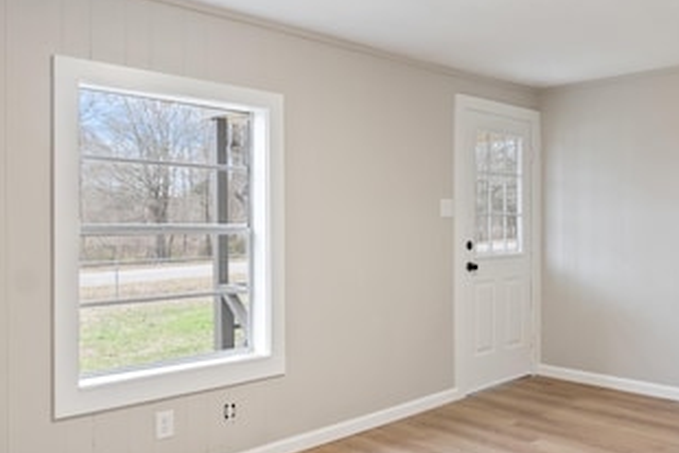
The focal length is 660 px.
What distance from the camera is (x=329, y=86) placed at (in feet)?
13.6

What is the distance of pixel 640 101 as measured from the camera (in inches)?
185

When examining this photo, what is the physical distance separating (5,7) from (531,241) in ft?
12.7

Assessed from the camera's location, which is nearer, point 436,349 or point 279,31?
point 279,31

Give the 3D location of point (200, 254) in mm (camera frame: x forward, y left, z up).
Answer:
(3813, 714, -154)

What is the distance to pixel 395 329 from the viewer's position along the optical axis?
14.7 ft

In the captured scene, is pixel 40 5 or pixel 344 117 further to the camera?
pixel 344 117

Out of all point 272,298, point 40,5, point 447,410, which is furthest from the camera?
point 447,410

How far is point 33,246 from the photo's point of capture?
10.4 feet

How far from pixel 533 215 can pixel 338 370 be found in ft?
7.38

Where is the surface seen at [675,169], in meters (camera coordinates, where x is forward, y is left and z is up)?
(4.47, -2.45, 0.42)

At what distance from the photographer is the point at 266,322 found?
3.86 meters

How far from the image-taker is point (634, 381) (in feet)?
15.5

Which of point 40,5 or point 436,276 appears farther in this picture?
point 436,276

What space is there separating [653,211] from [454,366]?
6.20ft

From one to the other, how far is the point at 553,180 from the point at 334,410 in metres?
2.64

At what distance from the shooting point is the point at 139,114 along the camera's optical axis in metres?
3.60

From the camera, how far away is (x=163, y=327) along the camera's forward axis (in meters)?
3.68

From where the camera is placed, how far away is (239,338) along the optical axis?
3981mm

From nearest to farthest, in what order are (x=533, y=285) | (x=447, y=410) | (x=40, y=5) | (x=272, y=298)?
(x=40, y=5) → (x=272, y=298) → (x=447, y=410) → (x=533, y=285)

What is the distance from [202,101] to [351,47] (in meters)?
1.07

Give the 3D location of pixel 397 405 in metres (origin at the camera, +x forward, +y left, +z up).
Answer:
(4.47, -0.41, -1.21)

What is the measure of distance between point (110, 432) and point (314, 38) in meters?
2.36
